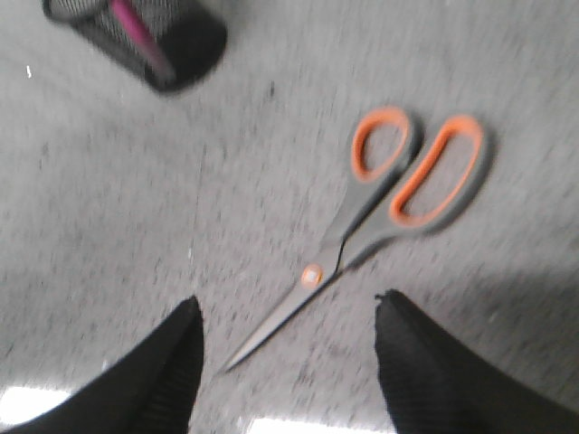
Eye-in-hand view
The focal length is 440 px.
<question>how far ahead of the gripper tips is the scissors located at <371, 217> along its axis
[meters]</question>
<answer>0.115</answer>
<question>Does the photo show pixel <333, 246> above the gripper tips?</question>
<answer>yes</answer>
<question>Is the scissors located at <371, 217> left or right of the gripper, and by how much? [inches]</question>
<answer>right: 1.6</answer>
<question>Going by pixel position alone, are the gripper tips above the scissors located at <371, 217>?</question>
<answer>no</answer>
